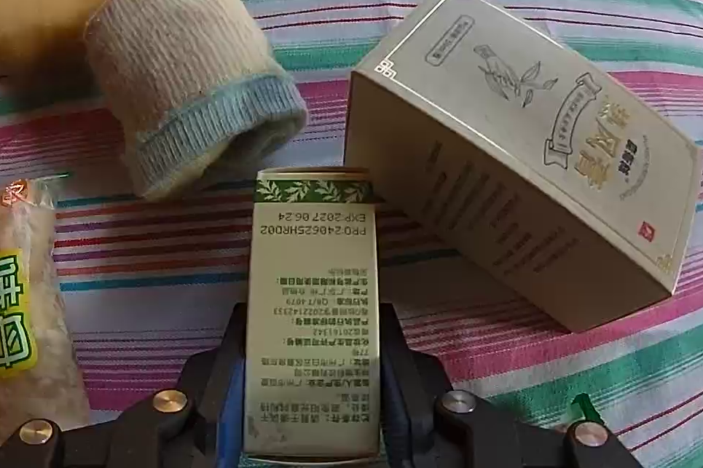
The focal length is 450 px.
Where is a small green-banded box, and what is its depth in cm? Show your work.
Pixel: (313, 294)
Opposite edges: (247, 314), (378, 314)
Apparent size = 378 - 247 = 131 px
Physical size: about 2.9 cm
Depth = focal length * physical size / apparent size = 450 * 2.9 / 131 = 10.0 cm
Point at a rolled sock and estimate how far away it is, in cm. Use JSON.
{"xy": [188, 89], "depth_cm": 11.6}
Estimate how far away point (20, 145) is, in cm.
15.3
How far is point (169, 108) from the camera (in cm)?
11.6
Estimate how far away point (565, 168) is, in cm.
9.2
